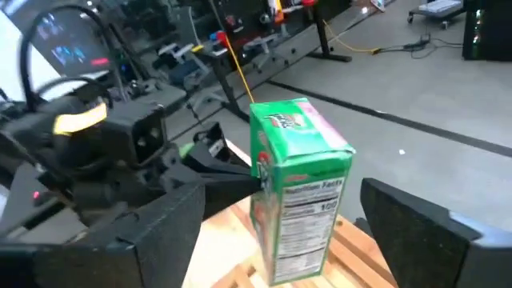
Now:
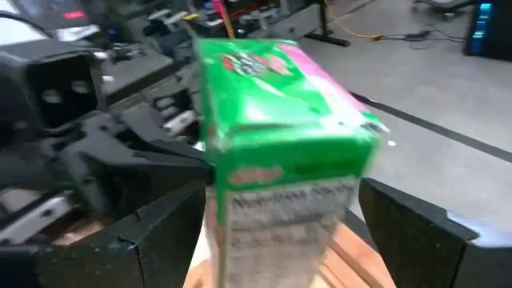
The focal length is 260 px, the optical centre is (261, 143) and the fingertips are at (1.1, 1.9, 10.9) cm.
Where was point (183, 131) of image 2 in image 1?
[217, 154]
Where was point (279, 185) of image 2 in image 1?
[306, 182]
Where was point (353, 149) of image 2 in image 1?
[339, 163]
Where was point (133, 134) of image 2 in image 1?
[195, 162]
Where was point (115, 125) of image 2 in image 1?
[178, 155]
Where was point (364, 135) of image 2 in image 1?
[344, 156]
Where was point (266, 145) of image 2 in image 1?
[300, 164]
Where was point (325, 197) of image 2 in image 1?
[328, 187]
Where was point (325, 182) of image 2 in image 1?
[328, 179]
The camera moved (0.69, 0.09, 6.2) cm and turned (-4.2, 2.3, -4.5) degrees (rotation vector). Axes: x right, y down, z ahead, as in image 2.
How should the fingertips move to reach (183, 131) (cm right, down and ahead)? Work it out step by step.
In image 1: (217, 154)
Lens distortion: small
Corrected for the turn = (217, 154) rotated by (4.2, -2.3, 4.5) degrees = (206, 131)
Shift in x = 206 - 183 = 23 px
Pixels from centre = 206 - 261 = -55 px
Depth = (focal length * move right - pixels from centre * move ahead) / shift = (260 * 0.69 - (-55) * 6.2) / 23 = (179.4 - (-341)) / 23 = 520.4 / 23 = 22.6 cm
Right of the camera = (x - centre x) * depth / focal length = (183 - 261) * 22.6 / 260 = -6.8 cm
Down from the camera = (y - centre y) * depth / focal length = (131 - 143) * 22.6 / 260 = -1.0 cm
Offset = (right, down, depth) - fingertips = (-6.8, -1.0, 22.6) - (1.1, 1.9, 10.9) = (-7.9, -2.9, 11.7) cm
Between the fingers? no
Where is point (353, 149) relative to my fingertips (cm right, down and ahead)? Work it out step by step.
In image 1: (339, 163)
Lens distortion: small, but there's too little parallax to triangulate reliably
Depth by eye ≈ 10.3 cm
Right of the camera = (x - centre x) * depth / focal length = (353 - 261) * 10.3 / 260 = 3.6 cm
Down from the camera = (y - centre y) * depth / focal length = (149 - 143) * 10.3 / 260 = 0.2 cm
Offset = (right, down, depth) - fingertips = (3.6, 0.2, 10.3) - (1.1, 1.9, 10.9) = (2.5, -1.7, -0.6) cm
Between the fingers? maybe
